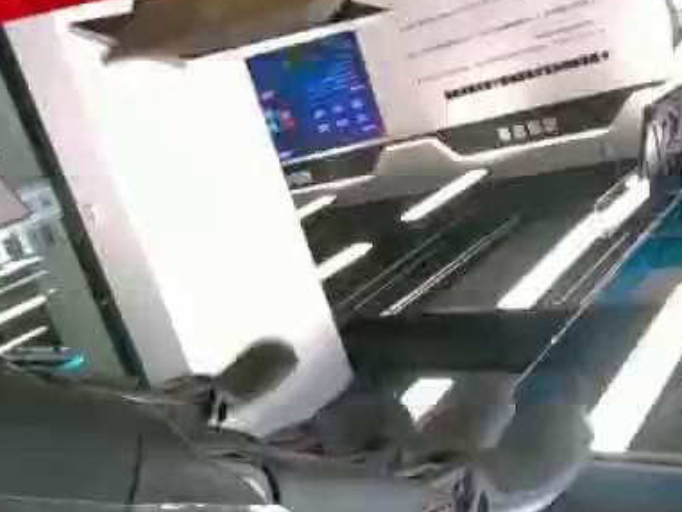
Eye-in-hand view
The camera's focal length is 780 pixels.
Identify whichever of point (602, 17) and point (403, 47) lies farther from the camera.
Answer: Point (403, 47).
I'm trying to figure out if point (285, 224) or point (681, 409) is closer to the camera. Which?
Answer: Point (681, 409).
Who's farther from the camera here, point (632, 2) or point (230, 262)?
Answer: Point (632, 2).
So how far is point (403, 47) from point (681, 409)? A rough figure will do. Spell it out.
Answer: Five hundred twenty-eight centimetres.
